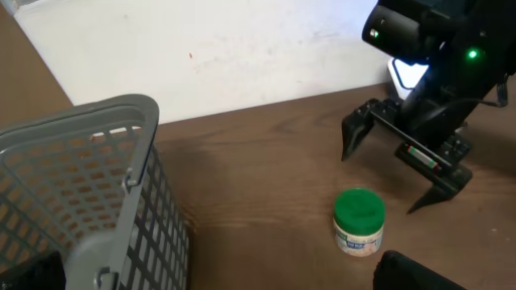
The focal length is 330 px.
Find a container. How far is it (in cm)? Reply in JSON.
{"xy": [358, 218], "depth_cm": 43.5}
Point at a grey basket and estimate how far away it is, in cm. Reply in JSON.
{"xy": [56, 186], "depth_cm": 52.7}
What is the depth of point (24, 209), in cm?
51.3
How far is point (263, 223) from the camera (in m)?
0.566
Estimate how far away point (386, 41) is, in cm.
31.2
